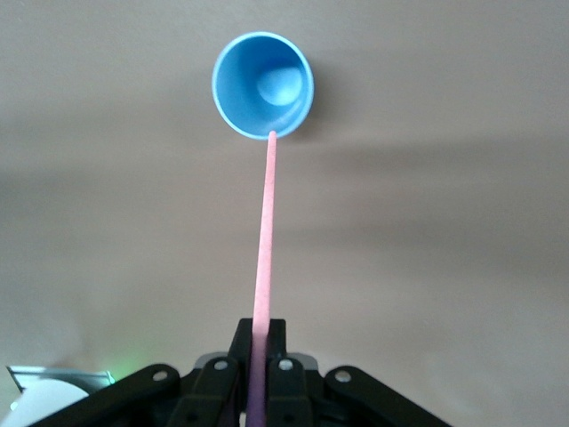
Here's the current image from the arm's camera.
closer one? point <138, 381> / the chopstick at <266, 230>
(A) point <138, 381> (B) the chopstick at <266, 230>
(A)
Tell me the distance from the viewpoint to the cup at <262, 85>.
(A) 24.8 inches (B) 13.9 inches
(B)
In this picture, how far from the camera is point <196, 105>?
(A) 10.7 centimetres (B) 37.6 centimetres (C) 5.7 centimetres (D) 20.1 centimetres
(B)
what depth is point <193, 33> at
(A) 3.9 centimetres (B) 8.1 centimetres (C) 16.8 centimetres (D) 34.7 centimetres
(D)
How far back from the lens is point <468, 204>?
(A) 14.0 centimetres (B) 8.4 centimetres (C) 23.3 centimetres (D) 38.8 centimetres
(D)
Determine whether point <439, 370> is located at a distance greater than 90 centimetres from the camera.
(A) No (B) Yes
(A)
